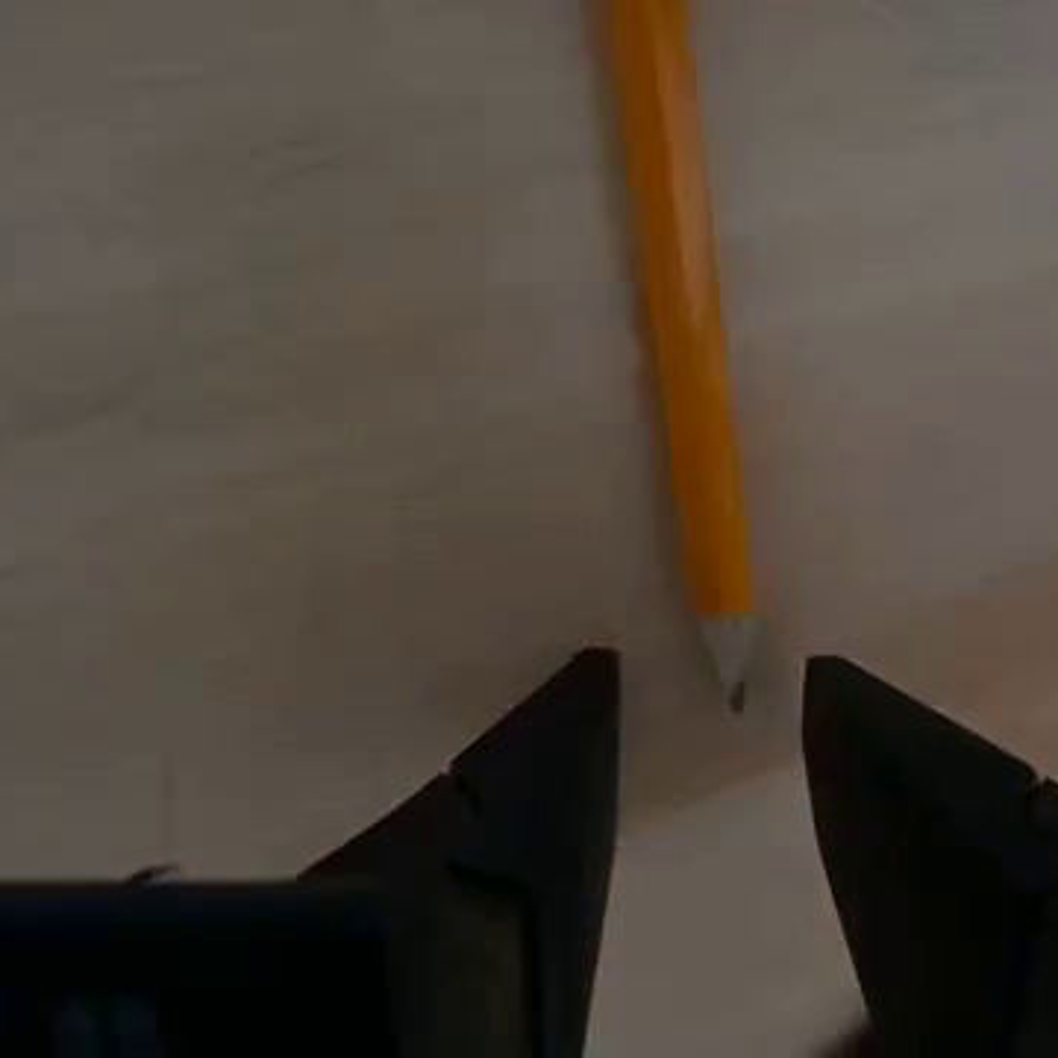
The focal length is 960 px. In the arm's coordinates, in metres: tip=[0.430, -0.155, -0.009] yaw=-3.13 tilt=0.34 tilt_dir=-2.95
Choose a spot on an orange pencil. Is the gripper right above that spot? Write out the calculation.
Orange pencil: at (680, 324)
Spot straight below the gripper: (720, 703)
Offset right in the picture: about -0.008 m
Offset up in the picture: about 0.043 m
Picture right, in the arm's axes = (cos(yaw), sin(yaw)) = (cos(-3.13), sin(-3.13)) = (-1.000, -0.012)
Picture up, in the arm's axes = (-sin(yaw), cos(yaw)) = (0.012, -1.000)
Move = offset right * picture right + offset up * picture up = -0.008 * (-1.000, -0.012) + 0.043 * (0.012, -1.000) = (0.009, -0.043) m
New position = tip + move = (0.430, -0.155) + (0.009, -0.043) = (0.439, -0.198) m
Length of the move = sqrt(0.009^2 + (-0.043)^2) = 0.044 m
Lined up (within 0.02 m)? 0.044 >= 0.02, so no
